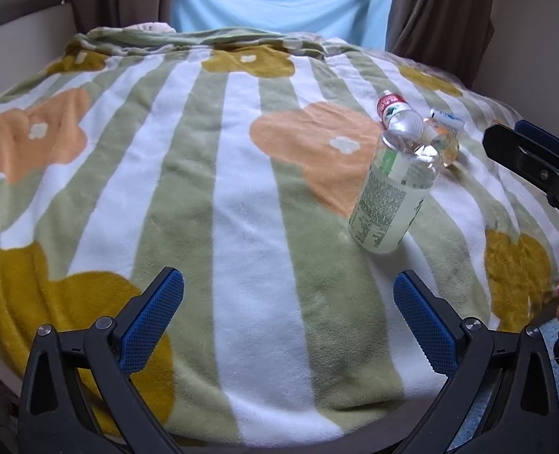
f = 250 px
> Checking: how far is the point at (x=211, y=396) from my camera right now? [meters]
0.142
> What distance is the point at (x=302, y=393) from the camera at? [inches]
6.3
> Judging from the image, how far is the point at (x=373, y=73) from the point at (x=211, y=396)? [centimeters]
73.4
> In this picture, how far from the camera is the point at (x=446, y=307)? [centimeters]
7.5
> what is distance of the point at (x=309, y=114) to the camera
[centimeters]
41.3
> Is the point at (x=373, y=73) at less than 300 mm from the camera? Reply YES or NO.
NO
